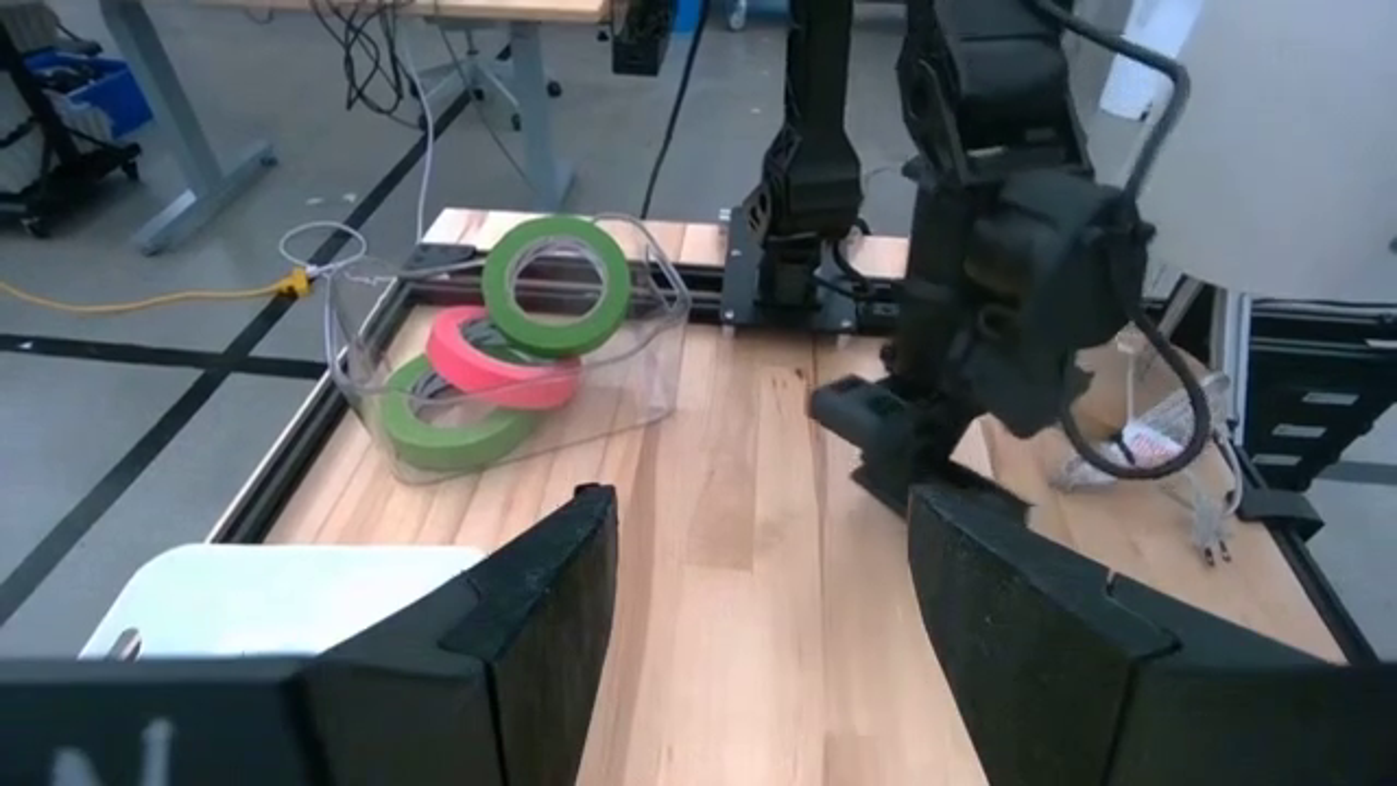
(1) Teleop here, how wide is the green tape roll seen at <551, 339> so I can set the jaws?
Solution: approximately 11.7cm
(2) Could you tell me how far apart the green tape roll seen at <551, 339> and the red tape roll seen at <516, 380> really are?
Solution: approximately 5.5cm
